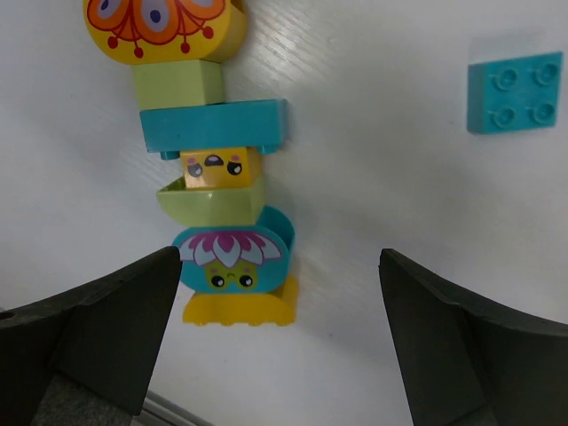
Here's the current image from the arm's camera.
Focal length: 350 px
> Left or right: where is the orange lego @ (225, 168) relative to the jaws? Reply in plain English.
With respect to the fingers, the orange lego @ (225, 168) is located on the left.
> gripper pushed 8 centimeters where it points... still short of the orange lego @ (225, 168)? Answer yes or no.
No.
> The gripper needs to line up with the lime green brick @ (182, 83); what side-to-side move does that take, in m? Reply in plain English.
For the fingers to line up with the lime green brick @ (182, 83), the hand should shift 0.042 meters left.
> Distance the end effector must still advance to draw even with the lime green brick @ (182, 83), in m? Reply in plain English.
Moving straight along its axis, the tool tip reaches the level of the lime green brick @ (182, 83) after 0.057 meters.
